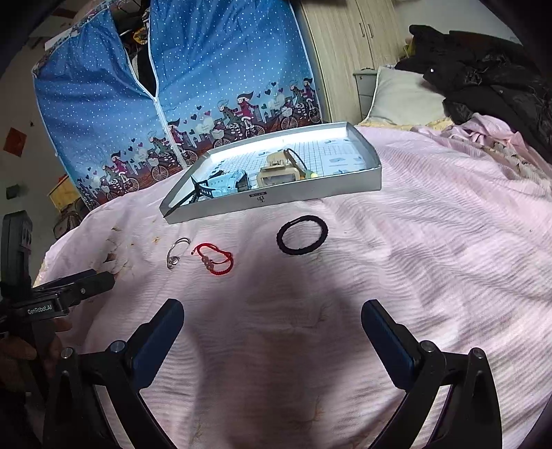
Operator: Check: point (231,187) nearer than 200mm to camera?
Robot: No.
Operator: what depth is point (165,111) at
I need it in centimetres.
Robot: 78cm.
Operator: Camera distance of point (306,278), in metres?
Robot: 0.19m.
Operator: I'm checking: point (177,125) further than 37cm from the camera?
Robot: Yes.
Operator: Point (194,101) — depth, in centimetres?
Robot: 78cm.
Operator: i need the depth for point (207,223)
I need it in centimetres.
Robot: 30cm.
